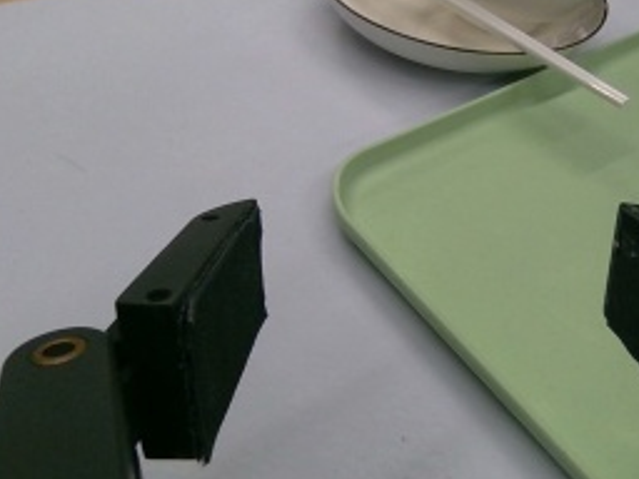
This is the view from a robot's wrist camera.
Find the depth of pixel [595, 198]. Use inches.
around 9.6 in
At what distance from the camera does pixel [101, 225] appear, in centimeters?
around 23.4 cm
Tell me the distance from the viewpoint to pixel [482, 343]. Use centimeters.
around 19.3 cm
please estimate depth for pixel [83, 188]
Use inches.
around 9.8 in
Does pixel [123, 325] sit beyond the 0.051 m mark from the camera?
yes
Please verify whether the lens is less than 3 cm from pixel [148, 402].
no
